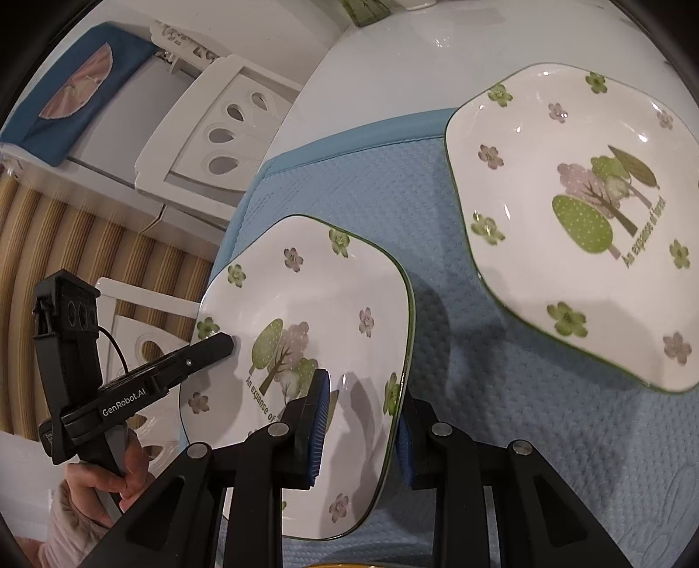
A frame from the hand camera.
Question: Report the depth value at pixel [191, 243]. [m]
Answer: approximately 0.901 metres

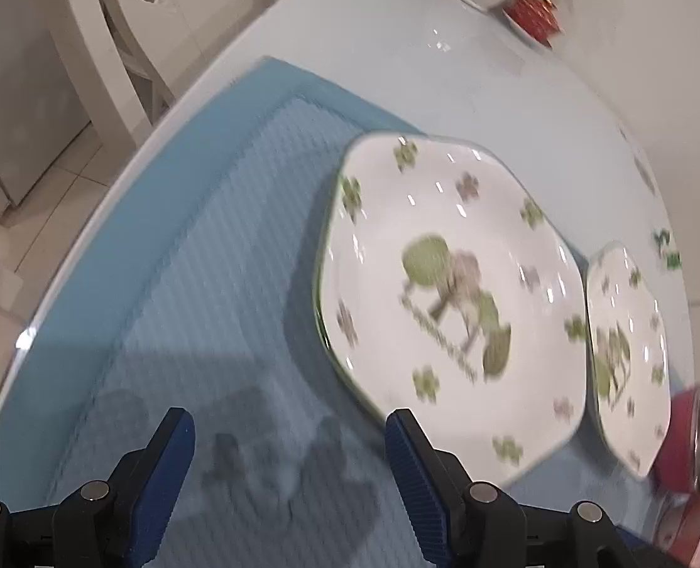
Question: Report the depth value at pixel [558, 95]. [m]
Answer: approximately 0.486 metres

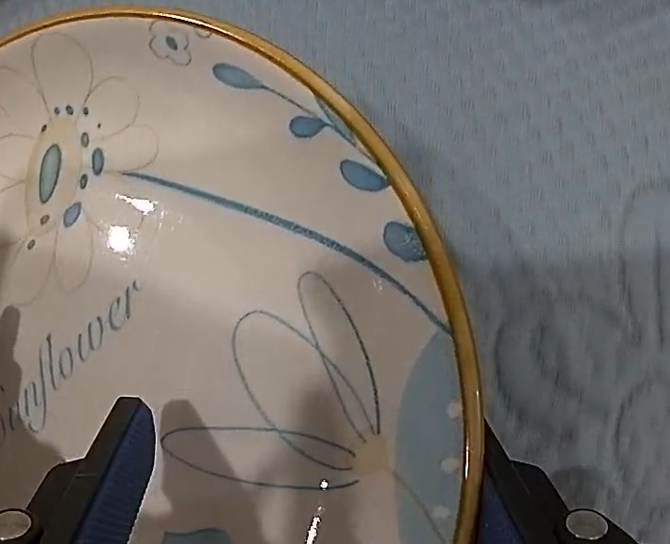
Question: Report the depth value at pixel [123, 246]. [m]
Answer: approximately 0.133 metres

